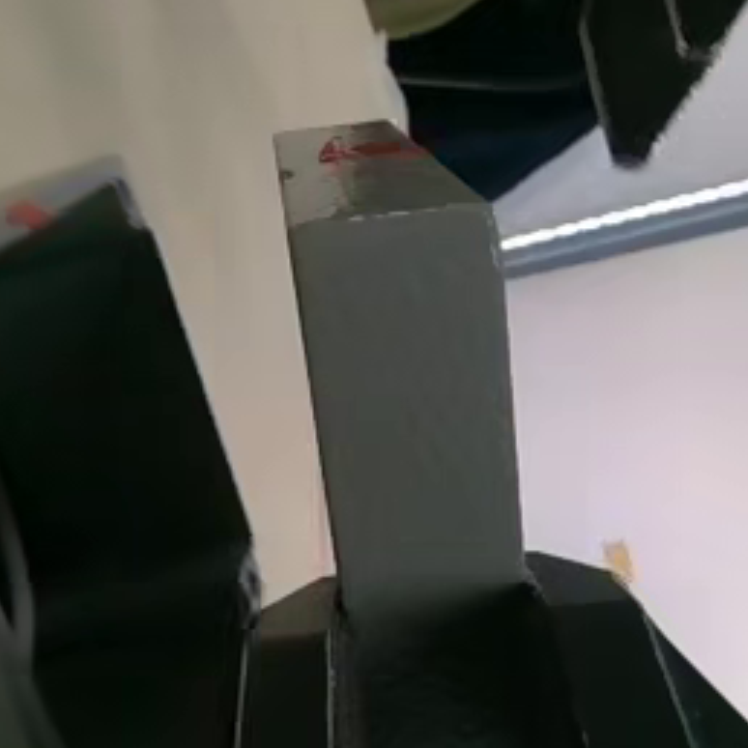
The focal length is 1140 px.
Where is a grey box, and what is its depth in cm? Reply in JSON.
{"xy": [395, 247], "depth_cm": 8.2}
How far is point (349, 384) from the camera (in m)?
0.085
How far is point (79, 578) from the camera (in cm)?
17.1
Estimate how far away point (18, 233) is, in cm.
12.0
